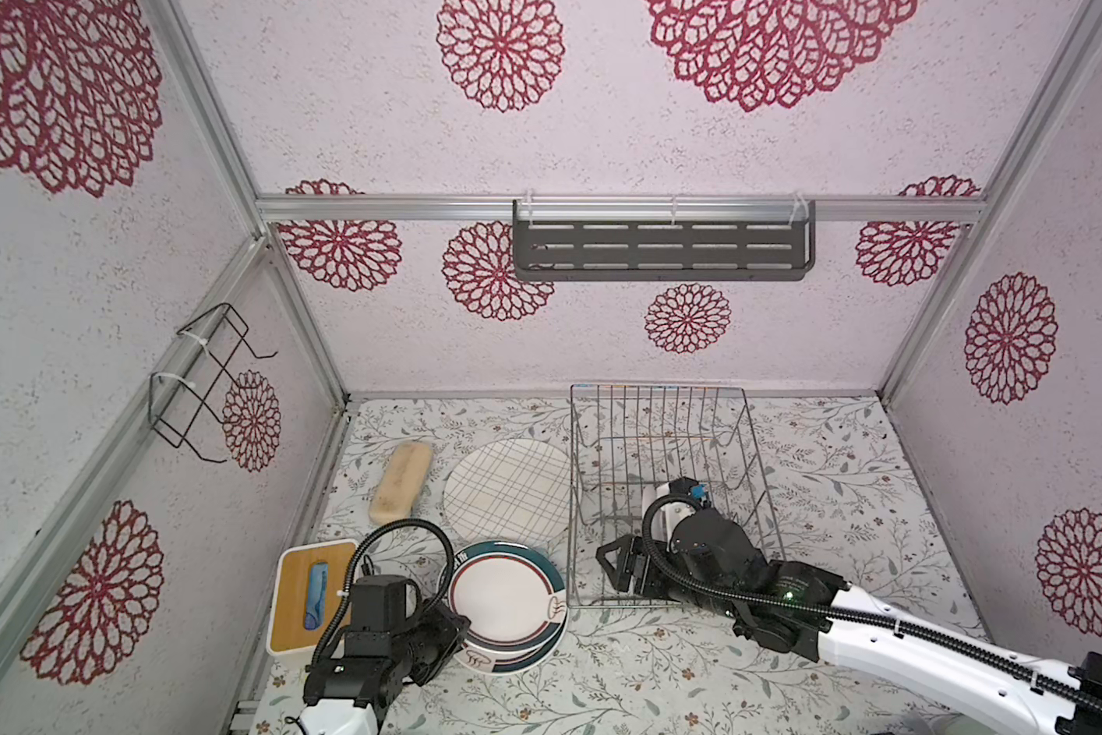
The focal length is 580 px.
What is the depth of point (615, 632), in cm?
91.4
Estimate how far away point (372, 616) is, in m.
0.640
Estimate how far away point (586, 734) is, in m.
0.820
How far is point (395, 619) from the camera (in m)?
0.666
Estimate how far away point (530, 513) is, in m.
1.047
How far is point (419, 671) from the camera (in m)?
0.705
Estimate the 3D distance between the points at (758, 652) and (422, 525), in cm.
54.7
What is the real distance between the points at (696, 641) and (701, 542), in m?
0.407
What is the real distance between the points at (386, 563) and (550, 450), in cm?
36.1
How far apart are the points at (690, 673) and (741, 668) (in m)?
0.079
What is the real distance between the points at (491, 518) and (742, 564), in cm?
57.2
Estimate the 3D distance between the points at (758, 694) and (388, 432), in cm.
83.1
